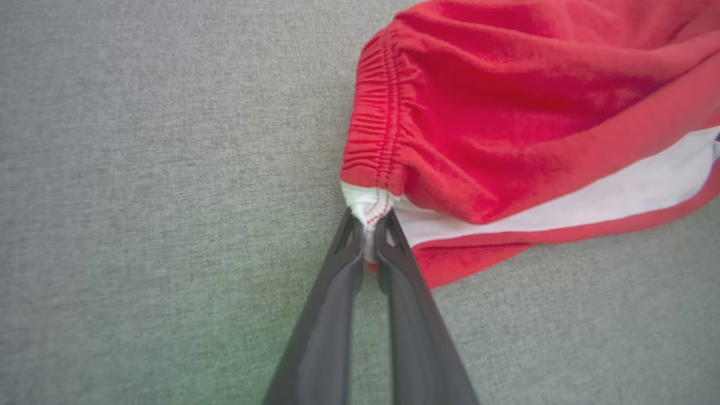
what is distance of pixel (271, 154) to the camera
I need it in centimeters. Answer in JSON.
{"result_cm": 11.3}
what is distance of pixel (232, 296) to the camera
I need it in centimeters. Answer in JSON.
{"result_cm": 9.5}
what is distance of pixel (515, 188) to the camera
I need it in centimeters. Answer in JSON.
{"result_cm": 10.2}
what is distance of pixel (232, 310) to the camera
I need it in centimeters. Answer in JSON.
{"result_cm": 9.4}
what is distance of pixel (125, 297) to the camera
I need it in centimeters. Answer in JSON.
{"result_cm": 9.0}
